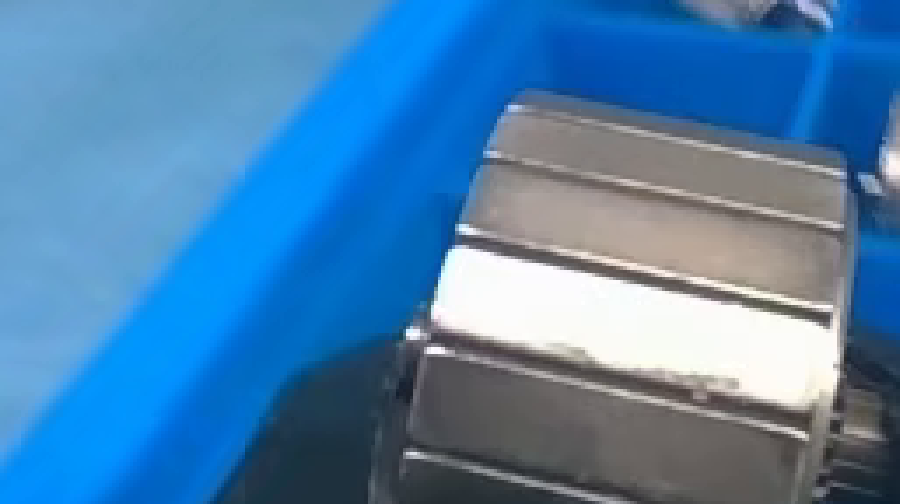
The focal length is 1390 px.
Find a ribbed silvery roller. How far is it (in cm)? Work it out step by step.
Pixel: (635, 421)
Endpoints: (412, 358), (879, 453)
Span in pixels = √((879 - 412)² + (453 - 358)²) = 477 px
Actual span ≈ 2.9 cm
Depth = focal length × actual span / span in pixels = 1390 × 2.9 / 477 = 8.5 cm
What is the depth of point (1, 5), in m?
0.352
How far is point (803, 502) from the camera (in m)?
0.079
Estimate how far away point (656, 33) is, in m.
0.229
